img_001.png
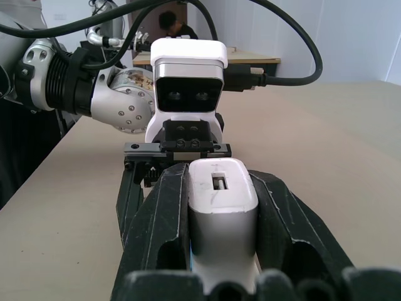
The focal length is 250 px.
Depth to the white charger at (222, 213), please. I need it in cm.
Roughly 7.2cm.
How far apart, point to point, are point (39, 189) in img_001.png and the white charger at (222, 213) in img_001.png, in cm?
approx 23.3cm
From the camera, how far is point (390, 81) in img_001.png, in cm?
Somewhere near 74.6cm.
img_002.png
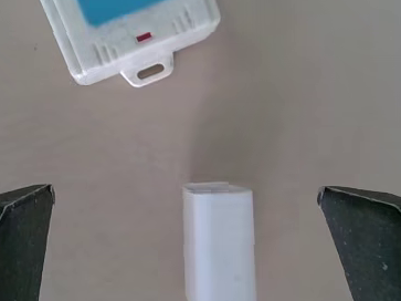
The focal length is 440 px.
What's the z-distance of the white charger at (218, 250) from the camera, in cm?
Around 16.6cm.
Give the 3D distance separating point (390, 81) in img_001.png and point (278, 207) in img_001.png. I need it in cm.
Just about 91.4cm.
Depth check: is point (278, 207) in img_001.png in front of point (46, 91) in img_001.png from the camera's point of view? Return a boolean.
True
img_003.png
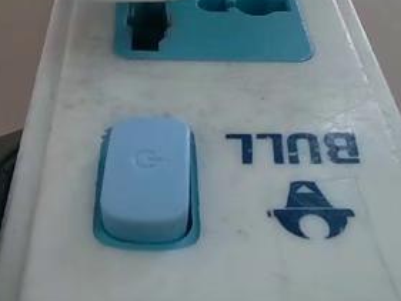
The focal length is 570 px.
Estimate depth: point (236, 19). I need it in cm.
Maybe 9.6cm.
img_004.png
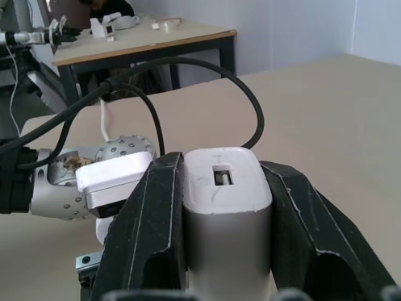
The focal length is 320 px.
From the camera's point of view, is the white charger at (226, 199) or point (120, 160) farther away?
It's point (120, 160).
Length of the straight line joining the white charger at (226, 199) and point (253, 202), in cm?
About 0.7cm, straight-line.
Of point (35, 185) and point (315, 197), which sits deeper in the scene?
It's point (35, 185).
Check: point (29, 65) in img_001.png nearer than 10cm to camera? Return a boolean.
False
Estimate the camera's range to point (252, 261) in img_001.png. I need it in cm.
Depth: 8.2cm.
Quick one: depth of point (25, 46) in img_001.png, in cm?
Roughly 21.8cm.
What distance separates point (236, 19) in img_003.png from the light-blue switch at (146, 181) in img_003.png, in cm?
4.0cm
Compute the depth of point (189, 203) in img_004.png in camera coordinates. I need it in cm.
Approximately 7.7cm.
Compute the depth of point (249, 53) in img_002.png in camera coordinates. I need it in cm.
The depth is 20.5cm.
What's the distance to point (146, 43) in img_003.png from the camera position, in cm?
Looks like 9.0cm.
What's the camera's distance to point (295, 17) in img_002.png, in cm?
Around 21.0cm.
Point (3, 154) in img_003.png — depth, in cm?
Maybe 8.0cm.
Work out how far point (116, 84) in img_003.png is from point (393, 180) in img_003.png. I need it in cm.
Close to 4.1cm.
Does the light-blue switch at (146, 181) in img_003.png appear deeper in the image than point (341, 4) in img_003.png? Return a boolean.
False
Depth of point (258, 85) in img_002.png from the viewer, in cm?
Estimated at 20.7cm.
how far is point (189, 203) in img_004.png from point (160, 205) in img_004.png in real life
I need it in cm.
About 1.1cm apart.
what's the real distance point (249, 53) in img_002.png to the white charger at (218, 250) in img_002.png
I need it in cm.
Roughly 9.3cm.
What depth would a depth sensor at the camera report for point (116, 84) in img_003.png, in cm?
Roughly 8.4cm.
